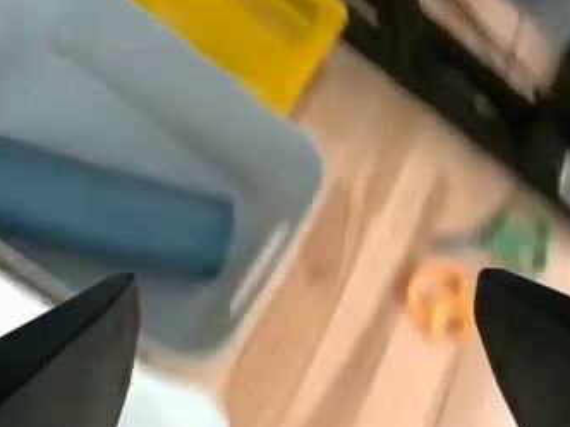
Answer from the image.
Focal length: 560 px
### How much farther forward along the gripper's pointing direction is the bottle than the fingertips? A rough figure will do.
approximately 156 mm

### For alignment with the bottle, what lateral step should the arm take? A rough figure will do.
left 119 mm

